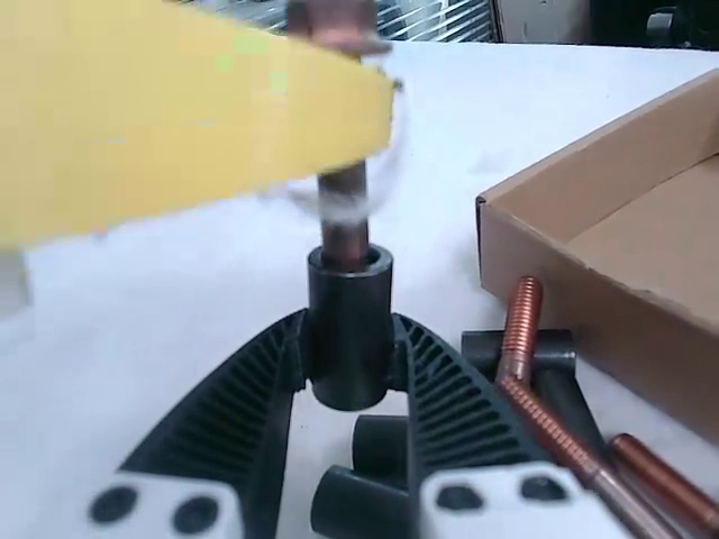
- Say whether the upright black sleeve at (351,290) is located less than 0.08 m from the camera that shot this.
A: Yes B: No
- B
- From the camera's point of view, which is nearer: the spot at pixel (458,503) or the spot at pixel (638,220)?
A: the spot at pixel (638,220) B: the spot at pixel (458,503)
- B
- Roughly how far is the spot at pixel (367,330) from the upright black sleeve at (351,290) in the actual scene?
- 0.011 m
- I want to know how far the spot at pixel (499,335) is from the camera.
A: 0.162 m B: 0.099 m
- A
